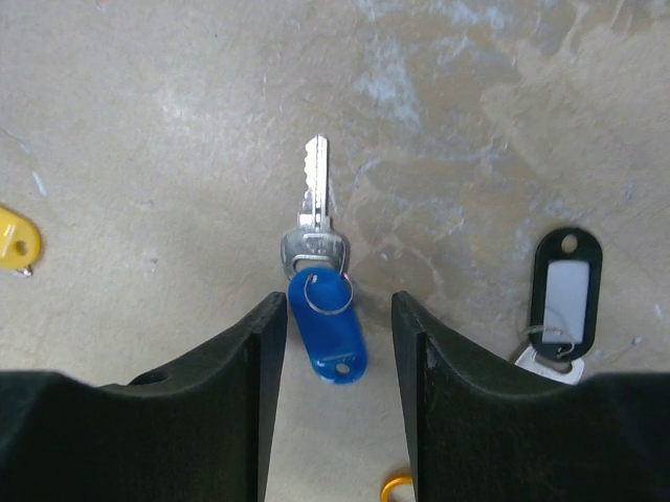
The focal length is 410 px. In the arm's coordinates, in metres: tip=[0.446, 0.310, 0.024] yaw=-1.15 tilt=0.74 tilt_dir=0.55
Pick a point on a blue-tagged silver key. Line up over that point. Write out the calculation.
Blue-tagged silver key: pixel (326, 336)
Where the gripper would land: (338, 300)
Offset right in the image ≈ -0.004 m
Offset up in the image ≈ -0.015 m
Image right, in the arm's axes = (cos(yaw), sin(yaw)) = (cos(-1.15), sin(-1.15)) = (0.408, -0.913)
Image up, in the arm's axes = (-sin(yaw), cos(yaw)) = (0.913, 0.408)
Move = offset right * image right + offset up * image up = -0.004 * (0.408, -0.913) + (-0.015) * (0.913, 0.408) = (-0.015, -0.002) m
New position = tip + move = (0.446, 0.310) + (-0.015, -0.002) = (0.431, 0.308) m
Distance to move = sqrt((-0.015)^2 + (-0.002)^2) = 0.015 m
Lined up already (within 0.02 m)? 0.015 < 0.02, so yes
